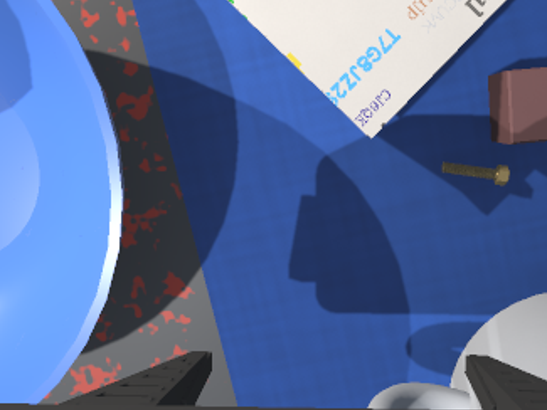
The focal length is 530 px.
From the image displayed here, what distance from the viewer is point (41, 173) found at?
0.659 ft

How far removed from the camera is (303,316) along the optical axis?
0.202 meters

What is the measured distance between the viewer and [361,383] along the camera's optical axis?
203mm

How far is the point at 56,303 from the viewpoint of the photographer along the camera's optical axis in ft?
0.623

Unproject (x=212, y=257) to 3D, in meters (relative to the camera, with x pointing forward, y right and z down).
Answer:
(0.202, -0.021, 0.020)

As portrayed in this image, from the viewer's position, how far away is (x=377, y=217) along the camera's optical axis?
0.630 feet

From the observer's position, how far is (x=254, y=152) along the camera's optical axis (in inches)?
7.63

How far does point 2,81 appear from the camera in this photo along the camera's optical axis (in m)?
0.196

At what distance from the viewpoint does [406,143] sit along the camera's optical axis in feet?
0.611

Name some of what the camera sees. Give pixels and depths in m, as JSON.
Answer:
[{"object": "bolt", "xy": [478, 172], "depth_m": 0.180}, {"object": "cube", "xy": [536, 105], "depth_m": 0.156}]
